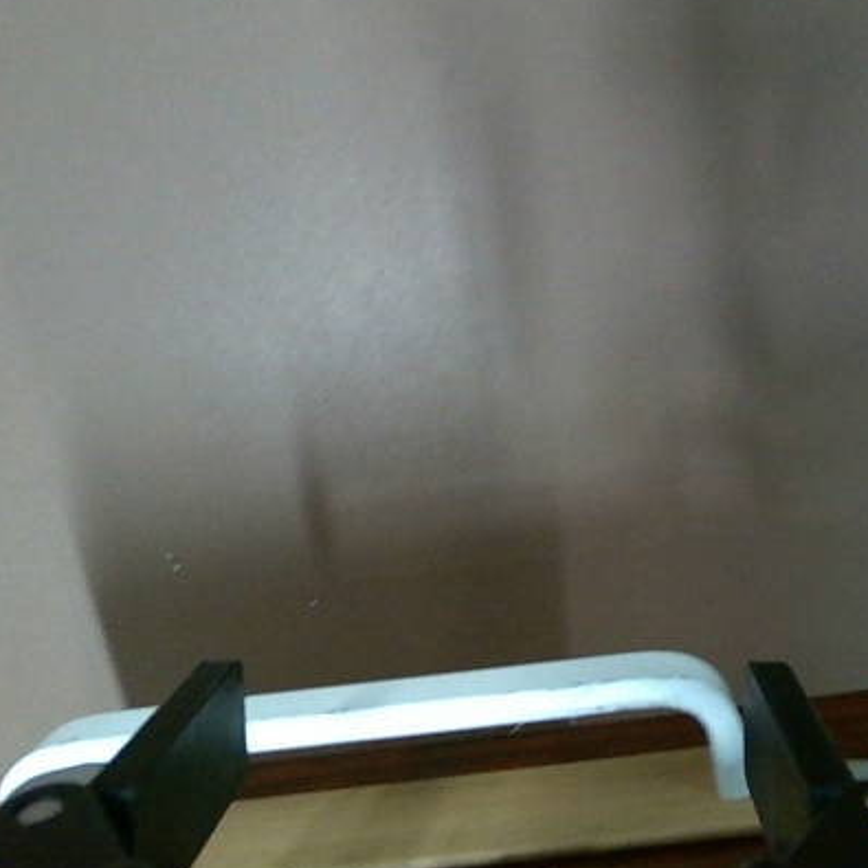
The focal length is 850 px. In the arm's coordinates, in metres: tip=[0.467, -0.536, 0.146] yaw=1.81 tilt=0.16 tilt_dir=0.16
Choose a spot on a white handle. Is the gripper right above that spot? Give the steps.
White handle: at (350, 715)
Where the gripper would land: (527, 429)
Gap right in the image ≈ -0.029 m
Gap up in the image ≈ -0.009 m
Image right, in the arm's axes = (cos(yaw), sin(yaw)) = (cos(1.81), sin(1.81)) = (-0.237, 0.972)
Image up, in the arm's axes = (-sin(yaw), cos(yaw)) = (-0.972, -0.237)
Move = gap right × image right + gap up × image up = -0.029 × (-0.237, 0.972) + (-0.009) × (-0.972, -0.237) = (0.016, -0.026) m
Goal = tip + move = (0.467, -0.536) + (0.016, -0.026) = (0.483, -0.562) m
Length of the move = √(0.016² + (-0.026)²) = 0.031 m
Lined up (within 0.02 m)? 0.031 ≥ 0.02, so no
